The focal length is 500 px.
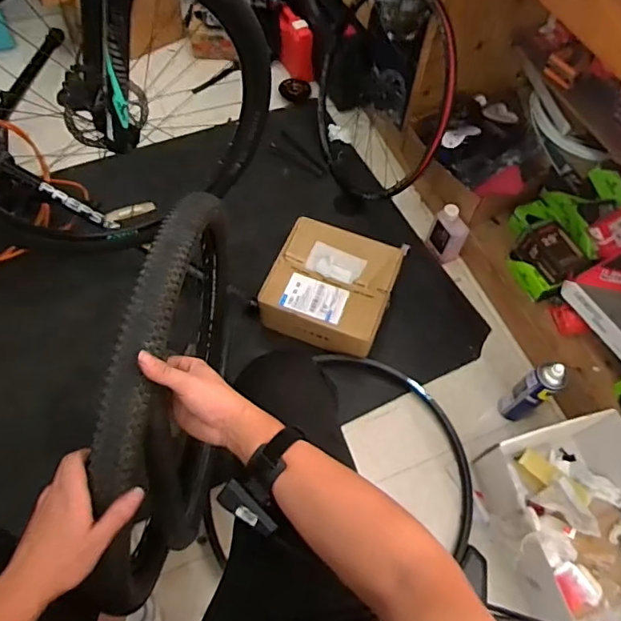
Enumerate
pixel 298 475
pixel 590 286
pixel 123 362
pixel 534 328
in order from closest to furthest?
pixel 298 475, pixel 123 362, pixel 590 286, pixel 534 328

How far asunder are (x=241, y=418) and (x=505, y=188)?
947 millimetres

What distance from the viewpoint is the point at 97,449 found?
511 millimetres

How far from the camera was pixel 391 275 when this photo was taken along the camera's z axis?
3.953ft

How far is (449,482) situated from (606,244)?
2.062 ft

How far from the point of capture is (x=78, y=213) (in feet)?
3.977

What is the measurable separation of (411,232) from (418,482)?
2.203 feet

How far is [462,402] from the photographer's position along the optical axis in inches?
47.31

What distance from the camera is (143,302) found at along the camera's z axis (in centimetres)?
54.9

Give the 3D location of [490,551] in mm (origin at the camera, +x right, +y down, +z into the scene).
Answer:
(365, 488, 1017)

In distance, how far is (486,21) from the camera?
1.254m

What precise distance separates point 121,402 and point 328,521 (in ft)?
0.804

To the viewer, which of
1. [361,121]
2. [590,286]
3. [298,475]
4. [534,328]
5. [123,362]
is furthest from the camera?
[361,121]

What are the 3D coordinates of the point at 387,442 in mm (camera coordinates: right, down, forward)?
(175, 299, 1142)

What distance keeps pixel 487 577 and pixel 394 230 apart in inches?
34.18

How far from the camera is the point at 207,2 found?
33.54 inches

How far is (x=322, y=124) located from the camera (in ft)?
5.107

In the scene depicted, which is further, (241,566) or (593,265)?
(593,265)

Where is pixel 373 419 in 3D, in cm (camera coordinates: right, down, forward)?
(14.5, 25.2, 116.2)

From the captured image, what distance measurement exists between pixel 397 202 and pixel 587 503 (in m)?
0.888

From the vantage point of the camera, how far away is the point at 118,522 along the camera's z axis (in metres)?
0.504

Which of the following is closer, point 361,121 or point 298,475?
point 298,475

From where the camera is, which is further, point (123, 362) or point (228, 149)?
point (228, 149)
